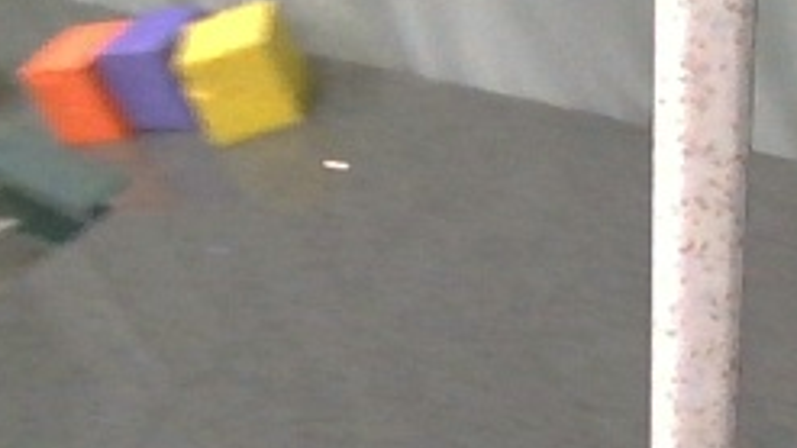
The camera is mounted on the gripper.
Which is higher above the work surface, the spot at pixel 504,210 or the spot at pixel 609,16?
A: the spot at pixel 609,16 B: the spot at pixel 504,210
A
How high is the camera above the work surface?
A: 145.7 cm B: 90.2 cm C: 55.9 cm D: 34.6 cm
D
